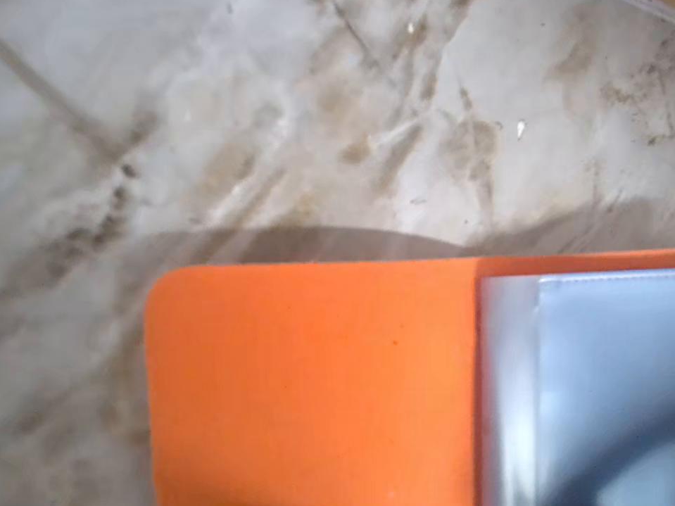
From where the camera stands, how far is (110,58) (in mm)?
83

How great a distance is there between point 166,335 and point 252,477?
1.11 inches

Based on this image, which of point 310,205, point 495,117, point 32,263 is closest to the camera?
point 32,263

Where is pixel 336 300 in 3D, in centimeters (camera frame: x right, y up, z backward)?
(0.0, -0.9, -8.9)

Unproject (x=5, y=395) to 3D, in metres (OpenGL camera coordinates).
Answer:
(-0.051, -0.021, -0.072)

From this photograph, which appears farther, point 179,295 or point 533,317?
point 533,317

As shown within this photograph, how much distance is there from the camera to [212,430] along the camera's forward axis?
0.257 ft

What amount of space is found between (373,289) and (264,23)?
0.050m

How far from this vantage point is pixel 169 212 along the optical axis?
0.279 ft

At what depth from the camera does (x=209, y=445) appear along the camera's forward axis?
7.8cm

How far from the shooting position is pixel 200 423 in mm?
78

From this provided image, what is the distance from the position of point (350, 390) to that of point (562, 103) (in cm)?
9.4

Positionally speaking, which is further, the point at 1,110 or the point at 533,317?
the point at 533,317

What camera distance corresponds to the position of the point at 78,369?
0.077 m

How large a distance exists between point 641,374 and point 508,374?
3.5 cm

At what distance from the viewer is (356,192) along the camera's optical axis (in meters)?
0.102

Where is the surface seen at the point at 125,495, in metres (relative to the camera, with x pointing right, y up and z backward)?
(-0.037, -0.039, -0.078)

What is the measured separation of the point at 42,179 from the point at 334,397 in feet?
0.193

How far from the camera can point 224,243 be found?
89 mm

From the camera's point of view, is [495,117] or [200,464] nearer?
[200,464]

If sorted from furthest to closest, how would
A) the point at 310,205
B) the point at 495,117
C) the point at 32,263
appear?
the point at 495,117
the point at 310,205
the point at 32,263

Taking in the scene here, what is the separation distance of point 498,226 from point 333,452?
0.218 ft

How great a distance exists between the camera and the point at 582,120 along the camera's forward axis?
135 millimetres
